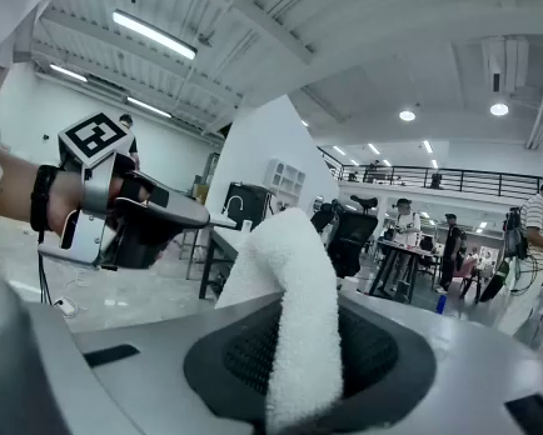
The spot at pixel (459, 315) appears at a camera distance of 1958 millimeters.
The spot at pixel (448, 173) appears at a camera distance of 4375 millimeters.
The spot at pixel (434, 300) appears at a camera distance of 2481 millimeters.
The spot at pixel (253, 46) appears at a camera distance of 1901 millimeters.
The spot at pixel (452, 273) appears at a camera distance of 2683 millimeters.
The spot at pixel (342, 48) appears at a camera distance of 1371 millimeters.
